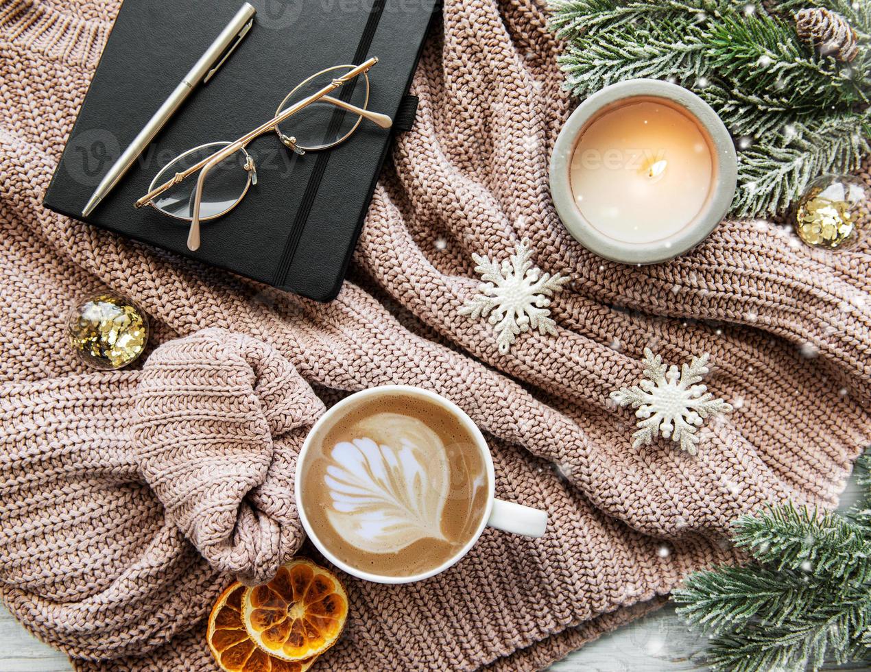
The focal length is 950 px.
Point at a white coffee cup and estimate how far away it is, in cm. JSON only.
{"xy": [493, 505], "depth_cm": 45.1}
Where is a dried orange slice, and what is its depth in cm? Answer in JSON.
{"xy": [296, 611], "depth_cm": 49.1}
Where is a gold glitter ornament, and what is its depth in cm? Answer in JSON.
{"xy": [107, 331], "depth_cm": 49.1}
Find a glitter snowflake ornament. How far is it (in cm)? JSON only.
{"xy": [671, 401], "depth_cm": 49.5}
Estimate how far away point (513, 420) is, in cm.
49.4
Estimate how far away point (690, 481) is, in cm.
49.7
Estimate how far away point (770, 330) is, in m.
0.491
